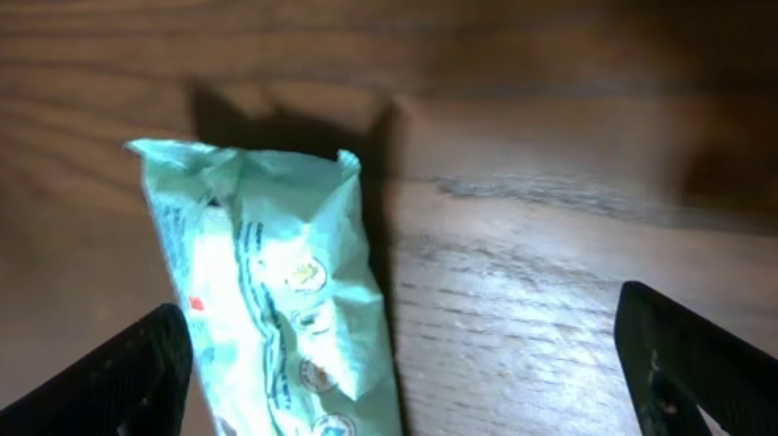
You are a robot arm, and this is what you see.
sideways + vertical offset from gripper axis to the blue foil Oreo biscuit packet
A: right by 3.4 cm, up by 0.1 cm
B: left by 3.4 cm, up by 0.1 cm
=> B
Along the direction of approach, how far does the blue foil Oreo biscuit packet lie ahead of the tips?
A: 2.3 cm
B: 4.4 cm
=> B
